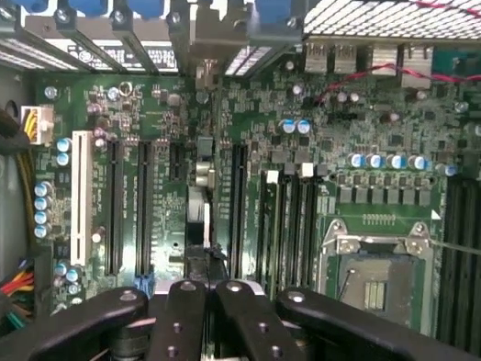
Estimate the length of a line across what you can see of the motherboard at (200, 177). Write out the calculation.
True span ≈ 27.3 cm
Edge pixels: (37, 167), (446, 194)
Span in pixels = sqrt((446 - 37)^2 + (194 - 167)^2) = 410 px
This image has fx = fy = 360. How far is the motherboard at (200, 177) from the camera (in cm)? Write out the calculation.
Distance from the camera = focal length * true span / span in pixels = 360 * 27.3 / 410 = 24.0 cm
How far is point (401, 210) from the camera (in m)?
0.239
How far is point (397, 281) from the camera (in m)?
0.241
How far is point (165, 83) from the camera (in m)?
0.238
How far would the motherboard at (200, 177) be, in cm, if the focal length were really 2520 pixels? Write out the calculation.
Distance from the camera = focal length * true span / span in pixels = 2520 * 27.3 / 410 = 167.8 cm
